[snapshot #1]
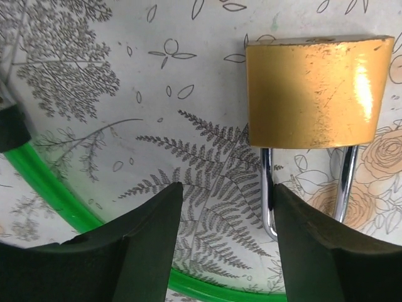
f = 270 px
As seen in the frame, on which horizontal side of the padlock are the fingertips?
left
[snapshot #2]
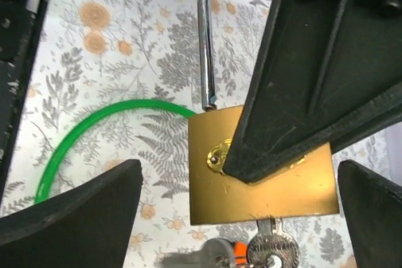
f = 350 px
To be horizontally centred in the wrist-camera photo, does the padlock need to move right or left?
left
